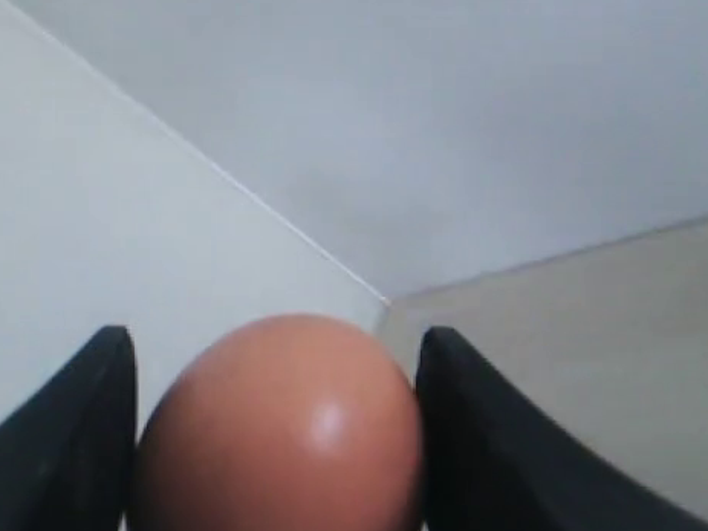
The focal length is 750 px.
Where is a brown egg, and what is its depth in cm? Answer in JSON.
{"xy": [279, 459], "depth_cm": 9.4}
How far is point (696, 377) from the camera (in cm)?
47.4
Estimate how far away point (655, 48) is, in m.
0.45
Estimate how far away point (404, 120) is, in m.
0.58
